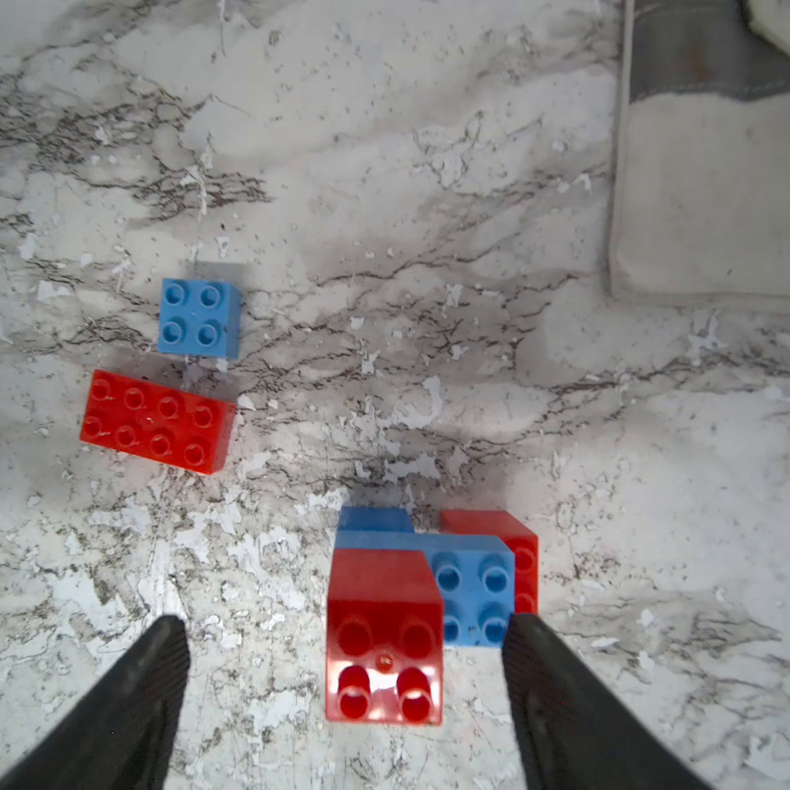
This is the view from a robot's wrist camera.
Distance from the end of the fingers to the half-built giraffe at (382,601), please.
1.1 in.

